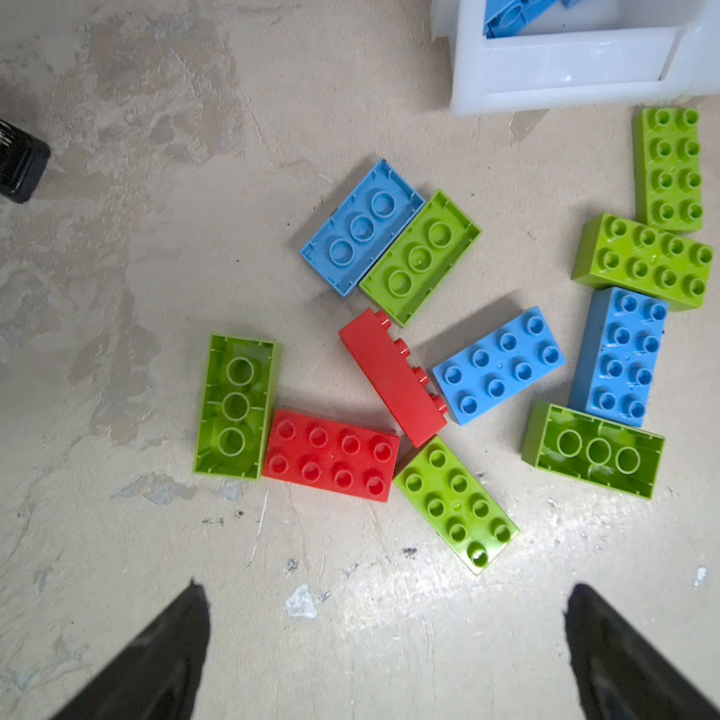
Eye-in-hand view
The answer for where the blue studded plastic brick at (383, 204) is vertically in the image relative to the lime green brick at (441, 488) is up.
From the jaws, the lime green brick at (441, 488) is off to the right as seen in the photo.
